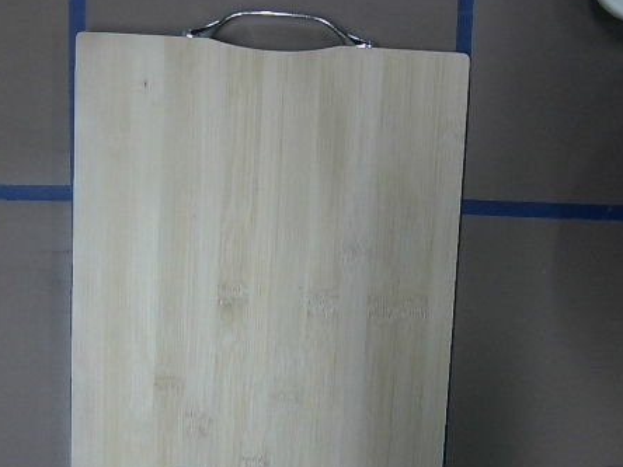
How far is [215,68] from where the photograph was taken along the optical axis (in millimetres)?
410

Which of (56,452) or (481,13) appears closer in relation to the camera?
(481,13)

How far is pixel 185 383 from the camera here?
42.3 cm

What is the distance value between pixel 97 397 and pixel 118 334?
0.044 metres

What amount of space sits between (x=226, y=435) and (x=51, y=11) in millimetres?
290

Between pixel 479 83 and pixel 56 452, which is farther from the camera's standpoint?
pixel 56 452

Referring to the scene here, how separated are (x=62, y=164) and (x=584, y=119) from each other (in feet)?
1.099

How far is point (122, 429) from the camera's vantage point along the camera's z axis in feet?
1.402

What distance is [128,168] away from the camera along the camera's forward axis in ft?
1.362

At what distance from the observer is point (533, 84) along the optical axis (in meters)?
0.410

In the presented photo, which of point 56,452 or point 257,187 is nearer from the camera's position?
point 257,187

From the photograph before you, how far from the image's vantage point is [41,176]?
0.427m

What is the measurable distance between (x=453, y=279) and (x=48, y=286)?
0.263 meters

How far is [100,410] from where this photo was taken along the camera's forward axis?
42.7cm

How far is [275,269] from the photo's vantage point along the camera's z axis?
16.36 inches

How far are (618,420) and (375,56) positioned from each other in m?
0.289

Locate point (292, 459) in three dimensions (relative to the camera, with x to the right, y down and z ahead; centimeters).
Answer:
(-1.2, 14.8, 42.4)

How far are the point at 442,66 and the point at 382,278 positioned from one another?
0.453 feet

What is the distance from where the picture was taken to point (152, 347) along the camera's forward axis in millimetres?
422

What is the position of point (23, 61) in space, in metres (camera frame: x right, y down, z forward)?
(-0.180, -0.108, 0.422)

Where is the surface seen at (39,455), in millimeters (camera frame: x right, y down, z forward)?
(-181, 149, 441)
